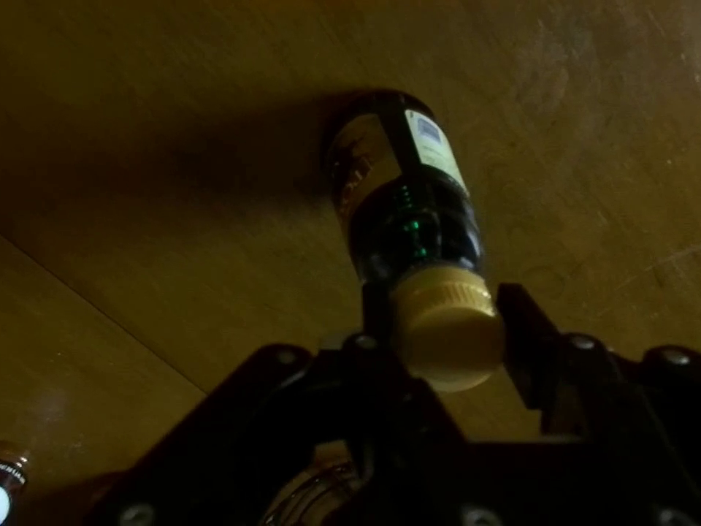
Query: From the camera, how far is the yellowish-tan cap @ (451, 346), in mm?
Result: 155 millimetres
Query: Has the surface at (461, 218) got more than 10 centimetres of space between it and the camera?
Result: yep
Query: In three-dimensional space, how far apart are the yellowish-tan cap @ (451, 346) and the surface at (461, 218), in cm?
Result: 5.6 centimetres
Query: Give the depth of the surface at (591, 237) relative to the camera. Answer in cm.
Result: 38.2 centimetres
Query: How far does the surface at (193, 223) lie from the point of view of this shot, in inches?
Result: 14.2 inches
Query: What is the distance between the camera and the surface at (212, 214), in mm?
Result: 358 millimetres
